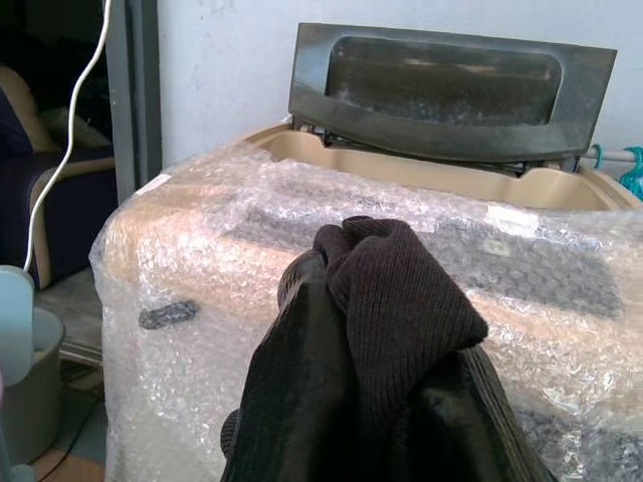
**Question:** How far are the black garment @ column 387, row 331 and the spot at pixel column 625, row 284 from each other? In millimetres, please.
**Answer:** Roughly 289 millimetres.

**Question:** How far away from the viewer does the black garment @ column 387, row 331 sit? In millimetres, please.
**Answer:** Roughly 59 millimetres.

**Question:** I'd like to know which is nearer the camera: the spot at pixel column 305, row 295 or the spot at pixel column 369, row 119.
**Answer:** The spot at pixel column 305, row 295.

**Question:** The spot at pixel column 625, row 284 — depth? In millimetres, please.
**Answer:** Roughly 273 millimetres.

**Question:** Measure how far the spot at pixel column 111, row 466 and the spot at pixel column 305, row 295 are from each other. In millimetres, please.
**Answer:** Roughly 450 millimetres.

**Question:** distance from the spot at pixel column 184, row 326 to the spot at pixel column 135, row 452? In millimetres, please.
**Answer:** Roughly 145 millimetres.

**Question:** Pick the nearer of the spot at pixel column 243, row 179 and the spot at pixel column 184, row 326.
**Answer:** The spot at pixel column 184, row 326.

